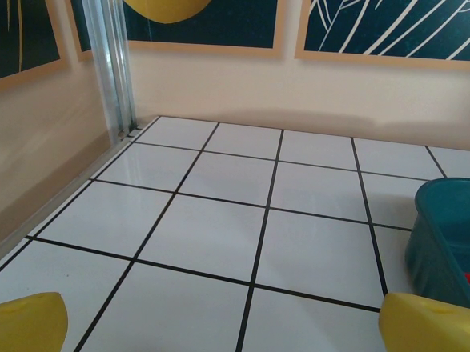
**Question:** How far must the arm move sideways so the gripper is aligned with the teal tray at pixel [439, 252]?
**Answer:** 13.2 centimetres right

**Question:** What's the depth of the teal tray at pixel [439, 252] in this frame?
**Answer:** 18.8 centimetres

